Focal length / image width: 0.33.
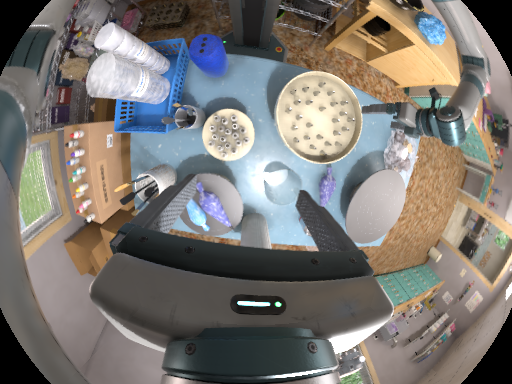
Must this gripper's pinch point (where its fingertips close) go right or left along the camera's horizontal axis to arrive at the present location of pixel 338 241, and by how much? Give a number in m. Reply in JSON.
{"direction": "right", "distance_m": 0.071}

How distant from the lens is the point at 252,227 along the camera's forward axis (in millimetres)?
626

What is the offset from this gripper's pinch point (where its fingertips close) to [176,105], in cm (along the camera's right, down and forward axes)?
(-21.9, -24.8, 19.9)

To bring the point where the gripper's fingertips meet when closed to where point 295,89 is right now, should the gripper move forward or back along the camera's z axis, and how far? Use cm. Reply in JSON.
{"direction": "forward", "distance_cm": 21.9}

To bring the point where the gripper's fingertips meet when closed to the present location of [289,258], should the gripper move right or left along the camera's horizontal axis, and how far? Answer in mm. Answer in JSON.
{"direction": "right", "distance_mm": 26}

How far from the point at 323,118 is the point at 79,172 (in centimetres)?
95.8

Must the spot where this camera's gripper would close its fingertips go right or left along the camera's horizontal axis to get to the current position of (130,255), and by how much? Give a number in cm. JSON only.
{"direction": "left", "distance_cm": 4.4}

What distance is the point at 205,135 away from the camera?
1.662 feet

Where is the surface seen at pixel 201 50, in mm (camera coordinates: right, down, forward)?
(-144, -374, 321)

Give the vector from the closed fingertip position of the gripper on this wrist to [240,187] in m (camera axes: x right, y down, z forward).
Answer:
(-0.053, -0.017, 0.476)

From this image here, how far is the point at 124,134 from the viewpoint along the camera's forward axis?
65.7cm

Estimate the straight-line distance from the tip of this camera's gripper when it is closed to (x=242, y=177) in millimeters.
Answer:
467

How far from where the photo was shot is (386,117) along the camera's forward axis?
58.0cm

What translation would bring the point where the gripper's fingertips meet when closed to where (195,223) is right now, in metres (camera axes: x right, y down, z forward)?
(-0.200, 0.111, 0.349)

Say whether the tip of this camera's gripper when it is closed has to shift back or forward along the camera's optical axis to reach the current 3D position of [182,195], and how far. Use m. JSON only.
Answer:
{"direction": "back", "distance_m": 0.056}

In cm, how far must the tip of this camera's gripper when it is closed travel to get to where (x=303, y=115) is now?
40.2

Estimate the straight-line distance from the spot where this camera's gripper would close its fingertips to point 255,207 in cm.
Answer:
51.8

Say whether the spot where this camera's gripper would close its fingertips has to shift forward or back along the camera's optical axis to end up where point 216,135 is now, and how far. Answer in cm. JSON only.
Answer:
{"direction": "forward", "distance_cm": 28.3}

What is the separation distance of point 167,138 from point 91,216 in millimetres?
526

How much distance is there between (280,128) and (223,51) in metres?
0.302
